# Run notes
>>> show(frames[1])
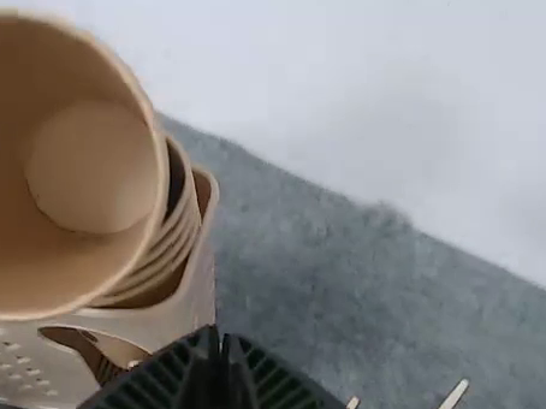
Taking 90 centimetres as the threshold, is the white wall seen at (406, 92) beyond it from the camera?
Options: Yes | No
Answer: No
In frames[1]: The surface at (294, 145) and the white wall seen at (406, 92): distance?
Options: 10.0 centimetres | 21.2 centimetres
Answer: 10.0 centimetres
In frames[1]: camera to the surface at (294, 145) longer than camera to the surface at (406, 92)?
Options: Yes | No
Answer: Yes
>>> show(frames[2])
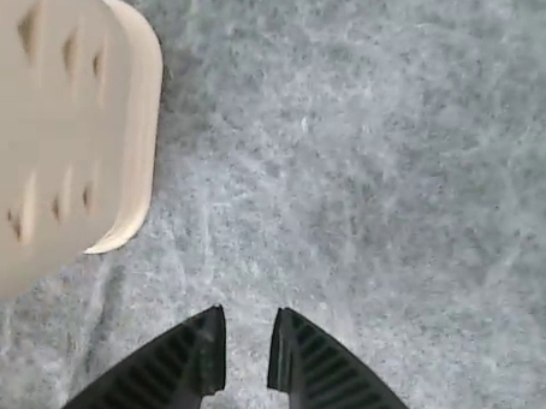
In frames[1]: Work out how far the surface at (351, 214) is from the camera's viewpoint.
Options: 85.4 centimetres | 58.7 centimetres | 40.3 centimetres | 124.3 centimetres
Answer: 40.3 centimetres
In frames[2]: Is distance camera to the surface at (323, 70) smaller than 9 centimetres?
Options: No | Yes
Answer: No
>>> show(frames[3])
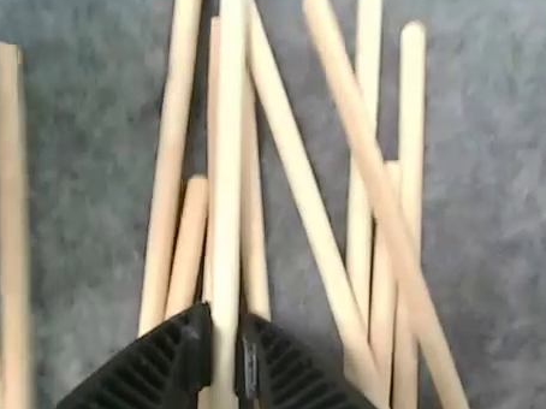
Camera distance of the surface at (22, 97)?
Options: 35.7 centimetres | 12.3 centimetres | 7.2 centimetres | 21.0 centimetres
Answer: 12.3 centimetres
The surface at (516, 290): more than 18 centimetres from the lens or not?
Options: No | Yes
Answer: No
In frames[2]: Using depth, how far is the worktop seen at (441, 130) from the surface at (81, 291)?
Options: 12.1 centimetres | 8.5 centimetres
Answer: 12.1 centimetres
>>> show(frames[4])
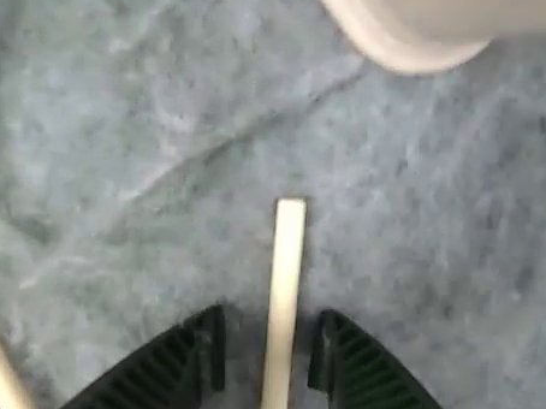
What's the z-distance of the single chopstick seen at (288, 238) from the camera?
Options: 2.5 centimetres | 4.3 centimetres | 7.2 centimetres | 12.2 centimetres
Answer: 12.2 centimetres
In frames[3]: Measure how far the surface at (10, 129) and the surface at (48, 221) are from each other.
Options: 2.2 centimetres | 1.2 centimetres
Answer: 2.2 centimetres
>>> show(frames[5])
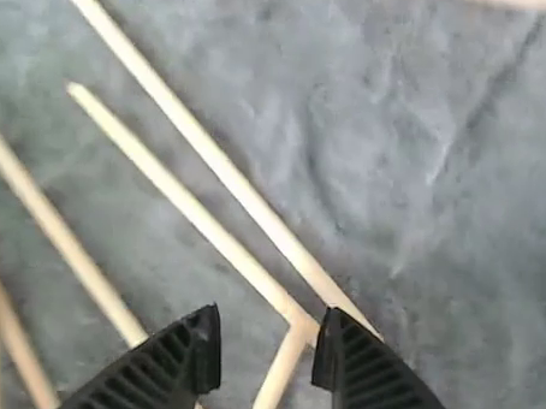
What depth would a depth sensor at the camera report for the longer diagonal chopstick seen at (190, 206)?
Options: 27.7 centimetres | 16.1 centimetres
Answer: 16.1 centimetres
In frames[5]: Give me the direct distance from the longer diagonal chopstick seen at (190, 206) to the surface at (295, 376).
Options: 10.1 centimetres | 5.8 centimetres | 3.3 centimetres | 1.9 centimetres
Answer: 5.8 centimetres
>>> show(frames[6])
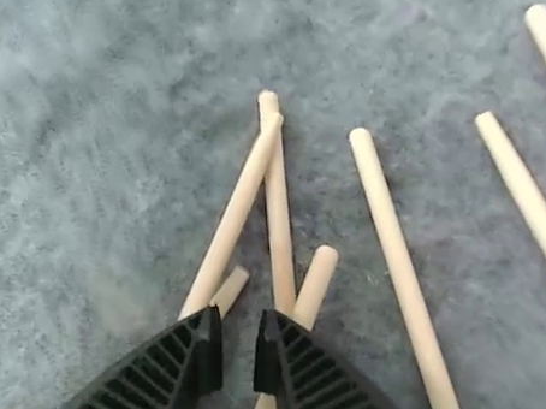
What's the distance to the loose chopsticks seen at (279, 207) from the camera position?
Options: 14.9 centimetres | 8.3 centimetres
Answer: 14.9 centimetres
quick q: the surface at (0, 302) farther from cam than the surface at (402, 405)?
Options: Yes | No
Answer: Yes
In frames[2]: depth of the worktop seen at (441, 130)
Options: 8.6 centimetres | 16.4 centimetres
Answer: 16.4 centimetres
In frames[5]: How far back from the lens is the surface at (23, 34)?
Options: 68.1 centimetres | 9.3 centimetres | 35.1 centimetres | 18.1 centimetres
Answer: 18.1 centimetres
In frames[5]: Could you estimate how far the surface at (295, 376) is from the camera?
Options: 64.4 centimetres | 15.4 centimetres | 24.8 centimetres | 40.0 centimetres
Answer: 15.4 centimetres
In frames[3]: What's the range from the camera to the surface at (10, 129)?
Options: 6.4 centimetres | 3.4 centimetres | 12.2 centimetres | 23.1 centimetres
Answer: 12.2 centimetres
